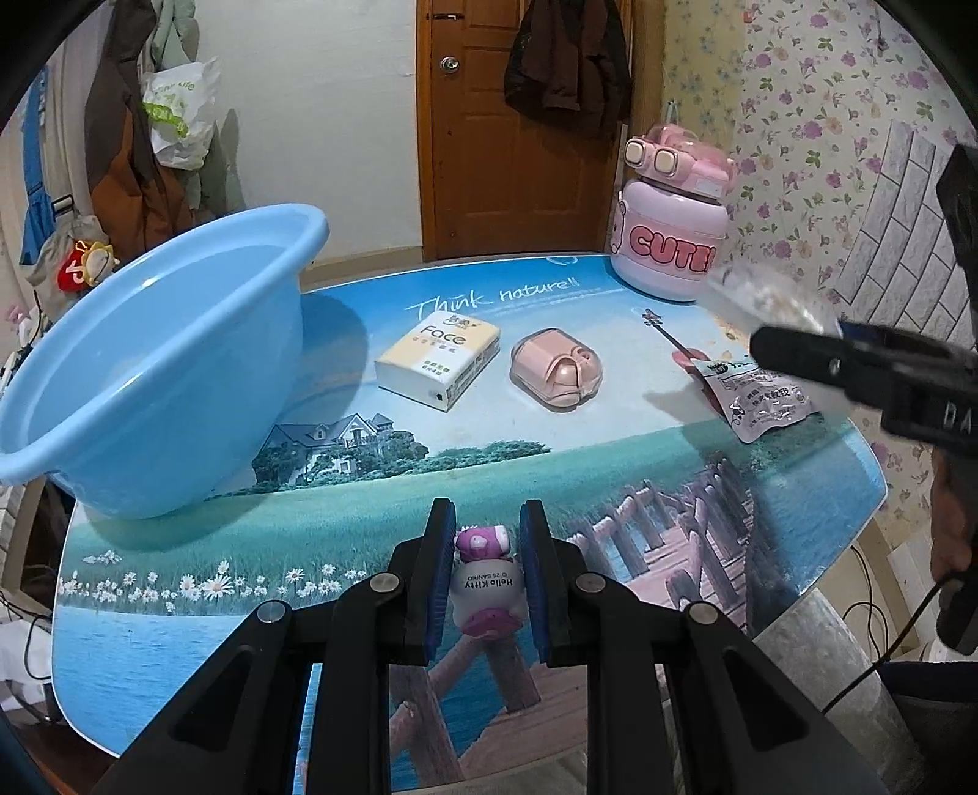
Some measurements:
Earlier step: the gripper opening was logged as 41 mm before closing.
how far away is the big pink bottle at x=673, y=245 from the camera in this shot
Answer in mm.
Answer:
About 264mm
Jaw opening for the pink rounded case at x=558, y=375 (mm)?
Answer:
About 50mm
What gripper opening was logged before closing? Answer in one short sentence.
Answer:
The logged gripper opening was 41 mm.
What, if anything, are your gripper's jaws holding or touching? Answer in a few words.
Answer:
A small Hello Kitty item
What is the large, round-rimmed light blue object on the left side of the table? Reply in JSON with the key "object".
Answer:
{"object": "plastic basin"}
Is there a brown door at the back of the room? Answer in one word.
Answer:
Yes
